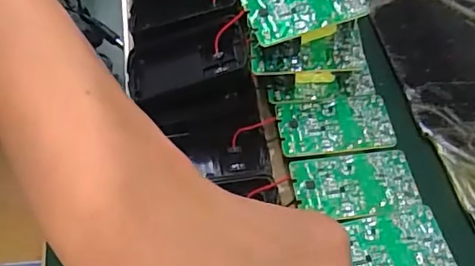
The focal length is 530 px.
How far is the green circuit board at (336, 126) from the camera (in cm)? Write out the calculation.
Edge pixels: (278, 132), (390, 121)
Real span ≈ 6.3 cm
Span in pixels = sqrt((390 - 278)^2 + (132 - 121)^2) = 113 px
Distance = focal length * real span / span in pixels = 530 * 6.3 / 113 = 29.5 cm
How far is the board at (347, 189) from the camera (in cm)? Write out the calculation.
Edge pixels: (294, 193), (413, 179)
Real span ≈ 6.2 cm
Span in pixels = sqrt((413 - 294)^2 + (193 - 179)^2) = 120 px
Distance = focal length * real span / span in pixels = 530 * 6.2 / 120 = 27.4 cm
